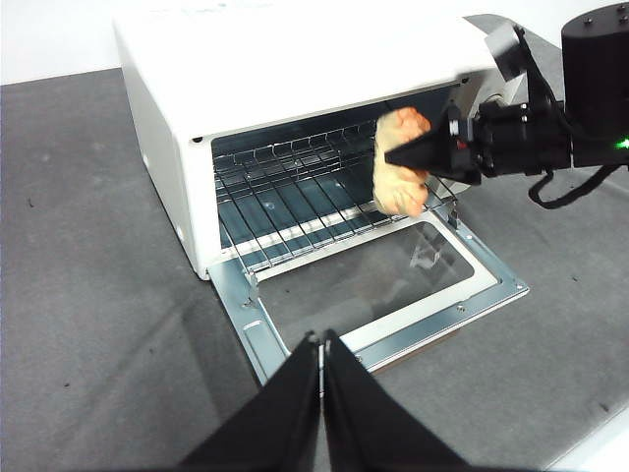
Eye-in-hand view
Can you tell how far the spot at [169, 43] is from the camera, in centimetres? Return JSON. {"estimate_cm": 38}
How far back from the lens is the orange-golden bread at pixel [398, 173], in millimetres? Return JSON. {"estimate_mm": 429}
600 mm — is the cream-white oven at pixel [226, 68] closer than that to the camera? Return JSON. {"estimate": true}
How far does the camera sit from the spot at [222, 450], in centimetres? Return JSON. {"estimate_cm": 7}
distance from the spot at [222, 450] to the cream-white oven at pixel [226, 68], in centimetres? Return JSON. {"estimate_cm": 35}
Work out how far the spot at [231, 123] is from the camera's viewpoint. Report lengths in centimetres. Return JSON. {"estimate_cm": 33}
